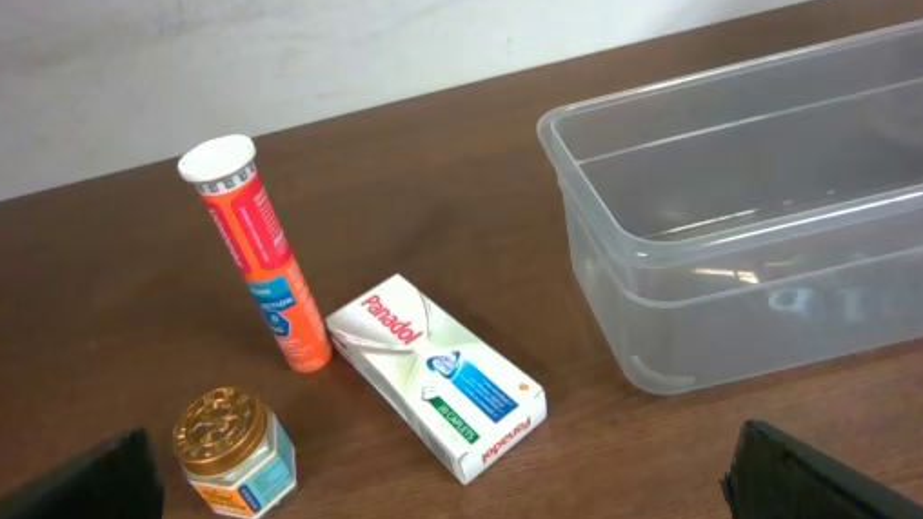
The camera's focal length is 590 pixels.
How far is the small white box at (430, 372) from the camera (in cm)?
28.4
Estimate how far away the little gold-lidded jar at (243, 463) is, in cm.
25.9
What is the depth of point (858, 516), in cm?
6.7
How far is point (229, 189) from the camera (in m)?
0.256
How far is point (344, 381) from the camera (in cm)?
32.2
